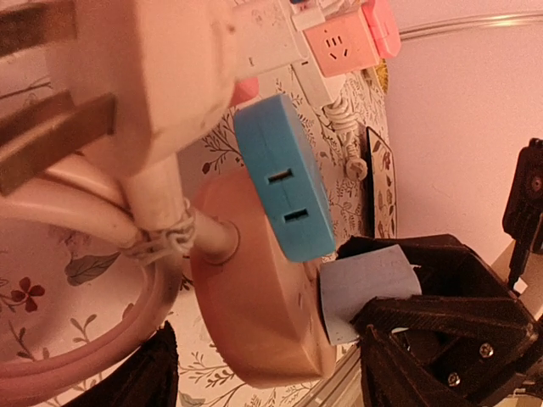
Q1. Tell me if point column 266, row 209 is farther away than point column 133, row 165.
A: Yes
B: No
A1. A

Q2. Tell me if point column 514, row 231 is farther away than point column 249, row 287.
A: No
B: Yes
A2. B

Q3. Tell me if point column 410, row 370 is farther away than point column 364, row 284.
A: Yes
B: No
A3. B

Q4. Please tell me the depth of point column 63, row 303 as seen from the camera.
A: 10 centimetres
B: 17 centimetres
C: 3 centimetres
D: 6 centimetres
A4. A

